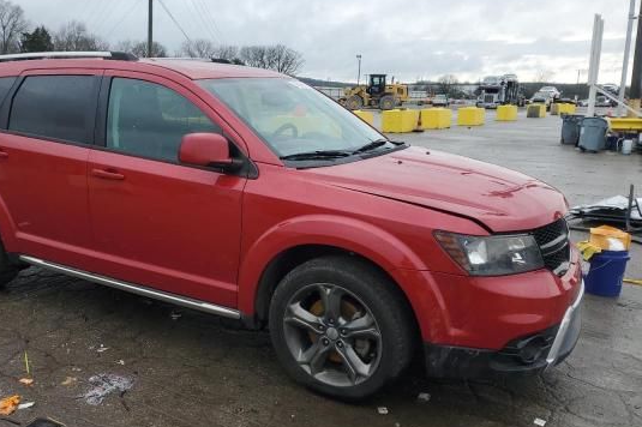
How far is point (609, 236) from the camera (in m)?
5.109
